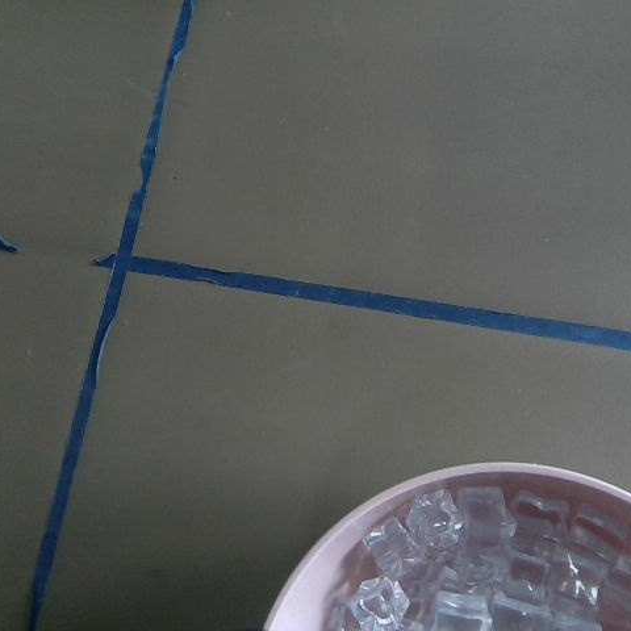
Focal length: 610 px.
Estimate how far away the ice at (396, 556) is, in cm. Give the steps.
Actual size ≈ 2.5 cm
Opposite edges: (377, 527), (408, 573)
Size in the image = √((408 − 377)² + (573 − 527)²) = 55 px
Depth = focal length × actual size ÷ size in the image = 610 × 2.5 ÷ 55 = 27.7 cm
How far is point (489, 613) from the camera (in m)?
0.260
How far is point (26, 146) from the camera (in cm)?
40.0
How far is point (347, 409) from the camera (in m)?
0.341
